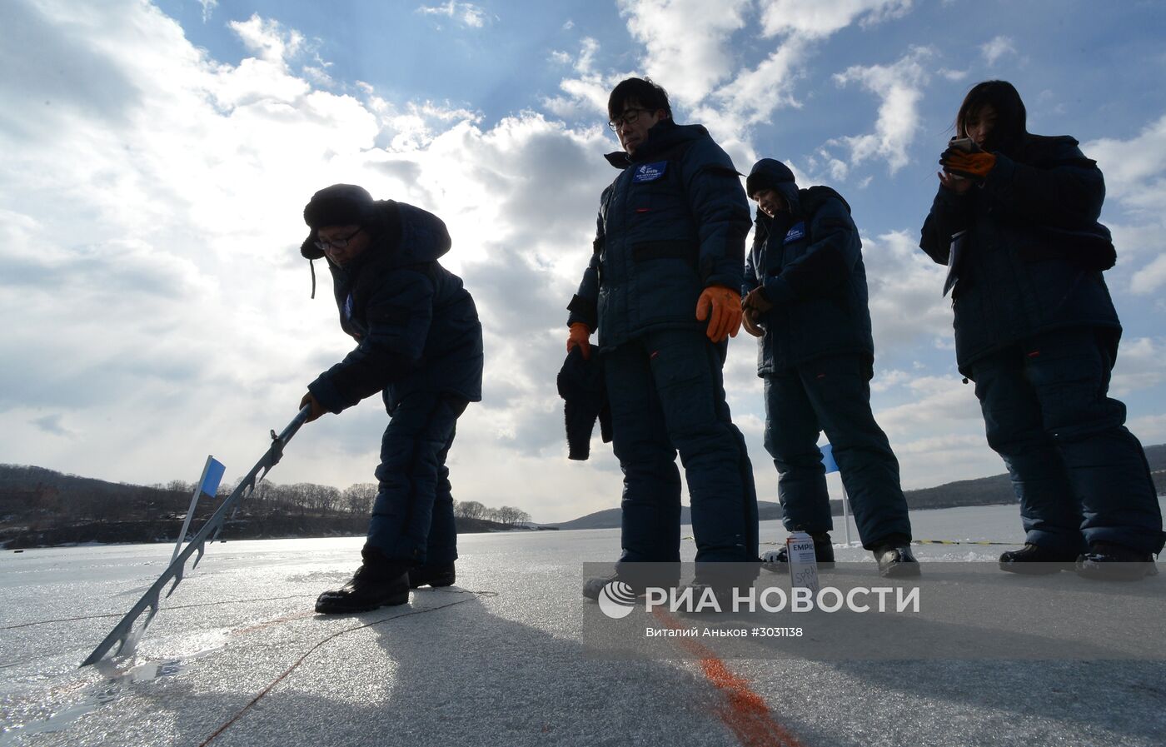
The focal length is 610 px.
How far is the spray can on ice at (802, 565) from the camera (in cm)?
192.2
